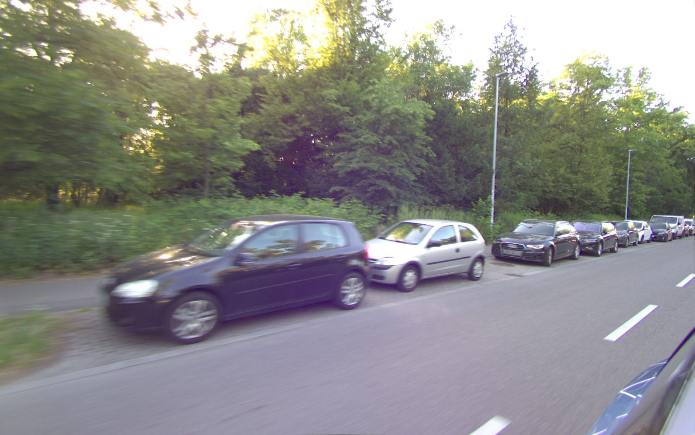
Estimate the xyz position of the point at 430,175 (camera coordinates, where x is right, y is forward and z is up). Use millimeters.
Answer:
(4412, 18110, 1808)

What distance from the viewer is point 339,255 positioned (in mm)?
5826

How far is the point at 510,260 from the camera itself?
12.4 meters

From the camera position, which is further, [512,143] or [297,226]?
[512,143]

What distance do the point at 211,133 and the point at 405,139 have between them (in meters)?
8.72

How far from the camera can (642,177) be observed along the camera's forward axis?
47114mm

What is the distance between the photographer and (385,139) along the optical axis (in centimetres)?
1578

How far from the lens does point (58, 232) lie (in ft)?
24.9

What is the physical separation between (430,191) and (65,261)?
1428cm

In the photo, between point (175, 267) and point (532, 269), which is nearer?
point (175, 267)

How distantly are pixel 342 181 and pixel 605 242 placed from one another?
12.3 meters

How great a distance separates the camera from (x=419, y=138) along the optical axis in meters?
16.1

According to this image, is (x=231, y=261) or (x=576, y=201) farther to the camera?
(x=576, y=201)

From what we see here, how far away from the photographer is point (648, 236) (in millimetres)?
23679

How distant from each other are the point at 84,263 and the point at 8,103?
329cm

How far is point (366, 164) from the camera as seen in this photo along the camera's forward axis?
50.0 feet

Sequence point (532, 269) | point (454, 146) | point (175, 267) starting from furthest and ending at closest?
point (454, 146) > point (532, 269) > point (175, 267)

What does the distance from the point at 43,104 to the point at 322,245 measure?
5.13 meters

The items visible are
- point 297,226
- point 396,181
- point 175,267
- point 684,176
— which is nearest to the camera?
point 175,267

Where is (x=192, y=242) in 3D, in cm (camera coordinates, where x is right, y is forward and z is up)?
(-230, 551, -43)

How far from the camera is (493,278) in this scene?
9180 millimetres

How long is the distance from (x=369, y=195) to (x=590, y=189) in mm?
21673

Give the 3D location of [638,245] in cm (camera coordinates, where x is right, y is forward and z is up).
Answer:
(1714, 2082, -178)
